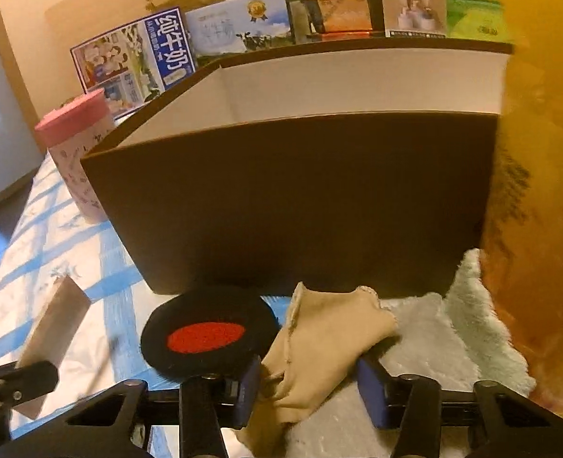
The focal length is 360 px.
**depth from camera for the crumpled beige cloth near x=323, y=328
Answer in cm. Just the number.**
16.4

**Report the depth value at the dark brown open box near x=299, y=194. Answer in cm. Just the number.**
17.2

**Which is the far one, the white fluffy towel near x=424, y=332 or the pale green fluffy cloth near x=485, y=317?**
white fluffy towel

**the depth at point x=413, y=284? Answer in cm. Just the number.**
19.5

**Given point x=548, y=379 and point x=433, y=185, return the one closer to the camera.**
point x=548, y=379

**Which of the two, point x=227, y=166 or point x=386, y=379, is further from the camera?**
point x=227, y=166

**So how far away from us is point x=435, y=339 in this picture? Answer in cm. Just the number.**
14.5

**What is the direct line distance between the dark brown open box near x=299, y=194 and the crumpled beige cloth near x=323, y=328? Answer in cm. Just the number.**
6.5

